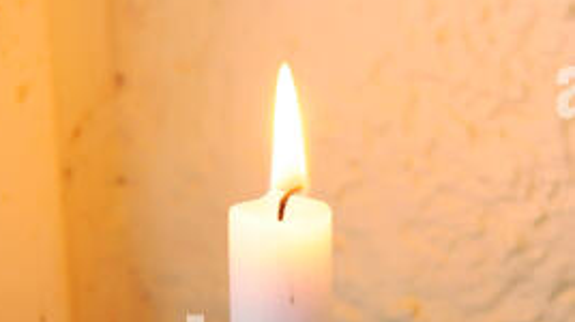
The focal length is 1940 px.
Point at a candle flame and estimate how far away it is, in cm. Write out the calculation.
Location: (288, 136)
Opposite edges: (284, 63), (288, 189)
Apparent size = sqrt((288 - 284)**2 + (189 - 63)**2) = 126 px
Physical size ~ 2.7 cm
Distance from the camera = focal length * physical size / apparent size = 1940 * 2.7 / 126 = 41.6 cm
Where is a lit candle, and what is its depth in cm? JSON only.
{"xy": [282, 301], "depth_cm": 41.0}
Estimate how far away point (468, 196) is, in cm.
48.9
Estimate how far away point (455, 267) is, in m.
0.497
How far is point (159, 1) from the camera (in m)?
0.515
